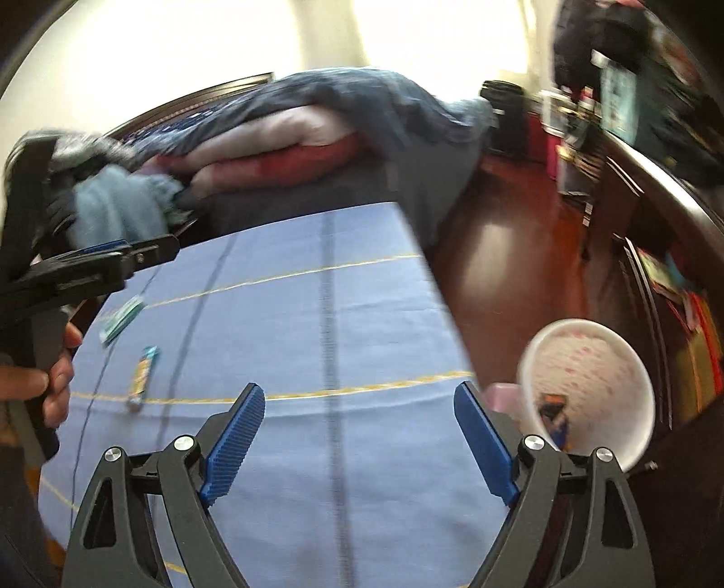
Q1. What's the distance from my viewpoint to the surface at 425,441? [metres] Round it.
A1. 0.17 metres

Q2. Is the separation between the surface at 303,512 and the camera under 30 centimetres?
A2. yes

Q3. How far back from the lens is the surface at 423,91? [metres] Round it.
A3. 0.58 metres

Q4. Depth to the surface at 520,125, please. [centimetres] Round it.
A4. 171 centimetres

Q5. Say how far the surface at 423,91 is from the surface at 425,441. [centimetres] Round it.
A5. 83 centimetres

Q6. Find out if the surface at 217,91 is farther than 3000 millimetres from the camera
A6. no

